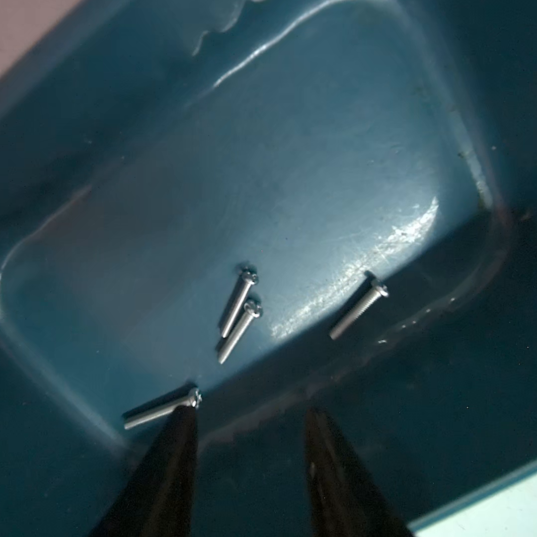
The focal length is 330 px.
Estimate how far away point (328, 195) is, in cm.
14.0
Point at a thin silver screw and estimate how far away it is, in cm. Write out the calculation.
Location: (377, 290)
Edges: (330, 337), (383, 284)
Size in pixels = √((383 − 330)² + (337 − 284)²) = 75 px
Real size ≈ 3.4 cm
Distance = focal length × real size / size in pixels = 330 × 3.4 / 75 = 15.0 cm
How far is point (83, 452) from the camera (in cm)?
16.7
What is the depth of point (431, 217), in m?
0.143
